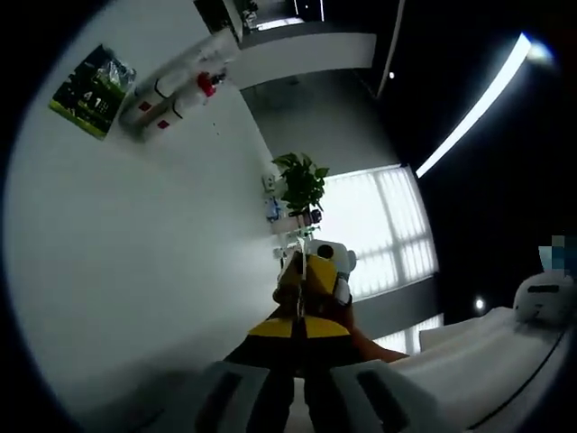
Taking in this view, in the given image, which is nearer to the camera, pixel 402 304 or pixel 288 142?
pixel 402 304

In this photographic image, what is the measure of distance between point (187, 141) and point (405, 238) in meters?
2.704

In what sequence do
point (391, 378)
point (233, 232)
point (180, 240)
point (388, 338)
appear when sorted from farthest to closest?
1. point (388, 338)
2. point (233, 232)
3. point (180, 240)
4. point (391, 378)

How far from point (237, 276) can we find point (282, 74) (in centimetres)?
284.8

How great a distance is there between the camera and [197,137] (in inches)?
14.92

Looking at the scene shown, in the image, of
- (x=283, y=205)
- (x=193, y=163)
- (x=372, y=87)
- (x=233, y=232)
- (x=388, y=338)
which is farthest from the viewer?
(x=372, y=87)

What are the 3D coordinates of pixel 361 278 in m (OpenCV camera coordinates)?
(0.845, 0.654, 2.350)

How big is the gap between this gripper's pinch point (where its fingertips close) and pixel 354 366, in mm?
74

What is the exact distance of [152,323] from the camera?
0.537ft

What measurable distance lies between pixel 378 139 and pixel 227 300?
302.3 centimetres

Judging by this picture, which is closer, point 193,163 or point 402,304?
point 193,163

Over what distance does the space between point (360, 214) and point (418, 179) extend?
1168mm

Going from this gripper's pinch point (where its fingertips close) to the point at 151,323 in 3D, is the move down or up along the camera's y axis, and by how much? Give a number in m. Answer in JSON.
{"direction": "down", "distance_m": 0.066}

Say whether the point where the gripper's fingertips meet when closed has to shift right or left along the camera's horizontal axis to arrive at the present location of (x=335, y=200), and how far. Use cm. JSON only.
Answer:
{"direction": "right", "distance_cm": 53.4}

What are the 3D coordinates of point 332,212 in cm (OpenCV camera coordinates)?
(47.5, -21.4, 252.2)

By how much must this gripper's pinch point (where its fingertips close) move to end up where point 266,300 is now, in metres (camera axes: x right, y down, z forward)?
(-0.102, 0.198, 0.492)

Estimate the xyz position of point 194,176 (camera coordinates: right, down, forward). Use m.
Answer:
(-0.215, -0.109, 0.348)

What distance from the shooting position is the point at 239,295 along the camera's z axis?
0.434 m

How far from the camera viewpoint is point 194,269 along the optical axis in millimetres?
291

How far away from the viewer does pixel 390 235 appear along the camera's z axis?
2391mm

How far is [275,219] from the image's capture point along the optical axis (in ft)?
3.228

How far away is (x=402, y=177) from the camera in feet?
8.168

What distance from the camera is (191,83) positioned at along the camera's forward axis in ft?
0.544

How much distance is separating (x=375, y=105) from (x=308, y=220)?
9.735 ft

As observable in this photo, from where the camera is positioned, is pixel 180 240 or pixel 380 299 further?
pixel 380 299

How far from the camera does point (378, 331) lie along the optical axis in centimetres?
220.3

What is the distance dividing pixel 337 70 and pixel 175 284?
4.226 metres
